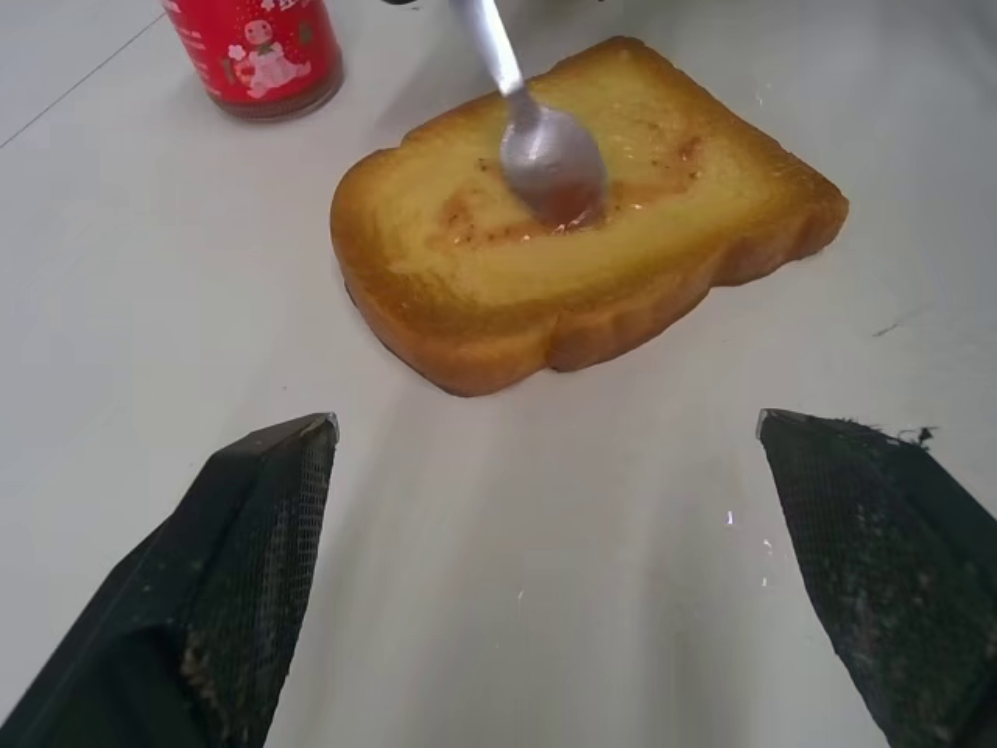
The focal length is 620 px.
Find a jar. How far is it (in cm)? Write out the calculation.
Location: (265, 55)
Endpoints: (192, 59), (340, 59)
Apparent size = 340 - 192 = 148 px
Actual size ≈ 5.6 cm
Depth = focal length · actual size / apparent size = 620 · 5.6 / 148 = 23.5 cm
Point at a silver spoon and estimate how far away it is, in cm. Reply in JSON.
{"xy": [552, 162], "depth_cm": 17.3}
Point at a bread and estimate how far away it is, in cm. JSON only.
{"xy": [483, 296], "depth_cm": 16.6}
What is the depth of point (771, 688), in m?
0.13
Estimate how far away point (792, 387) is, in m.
0.17
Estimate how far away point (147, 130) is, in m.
0.25
